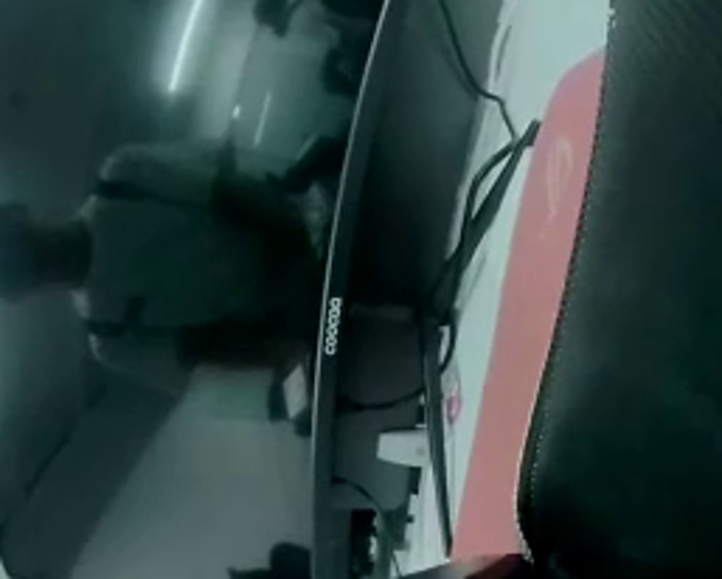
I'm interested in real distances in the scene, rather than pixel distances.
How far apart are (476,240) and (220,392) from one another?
232mm

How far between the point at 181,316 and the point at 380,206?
191 millimetres

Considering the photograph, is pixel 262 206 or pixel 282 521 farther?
pixel 282 521

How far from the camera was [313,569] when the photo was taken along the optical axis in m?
0.380

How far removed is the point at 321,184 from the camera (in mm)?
323

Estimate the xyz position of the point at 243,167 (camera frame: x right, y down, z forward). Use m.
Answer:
(-0.086, -0.086, 0.322)

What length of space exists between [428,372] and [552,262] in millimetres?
212

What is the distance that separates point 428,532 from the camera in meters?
0.434

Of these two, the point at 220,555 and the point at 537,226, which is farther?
the point at 220,555

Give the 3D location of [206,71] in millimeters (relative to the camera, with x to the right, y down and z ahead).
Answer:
(-117, -153, 311)

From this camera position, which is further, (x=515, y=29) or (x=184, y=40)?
(x=515, y=29)

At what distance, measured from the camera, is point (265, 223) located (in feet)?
1.076

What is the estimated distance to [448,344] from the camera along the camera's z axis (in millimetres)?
415

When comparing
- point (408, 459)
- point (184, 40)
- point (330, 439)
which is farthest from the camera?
point (408, 459)

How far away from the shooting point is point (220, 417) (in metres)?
0.354

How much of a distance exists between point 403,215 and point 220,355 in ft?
0.662

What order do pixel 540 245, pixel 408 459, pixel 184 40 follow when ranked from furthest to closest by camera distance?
pixel 408 459 → pixel 184 40 → pixel 540 245

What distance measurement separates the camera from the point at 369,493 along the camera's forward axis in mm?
496

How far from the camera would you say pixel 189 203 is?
1.071ft

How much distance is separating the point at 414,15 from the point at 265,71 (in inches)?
6.85

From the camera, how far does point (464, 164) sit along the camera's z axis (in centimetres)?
43.3

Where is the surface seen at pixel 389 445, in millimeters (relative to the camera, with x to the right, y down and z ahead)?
(26, 179, 485)

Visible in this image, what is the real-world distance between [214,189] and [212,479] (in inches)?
9.12
